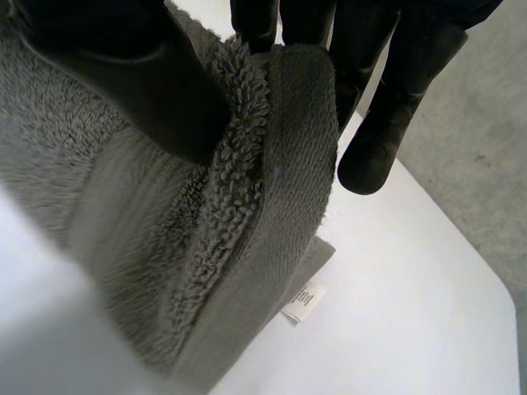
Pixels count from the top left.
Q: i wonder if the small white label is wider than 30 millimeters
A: no
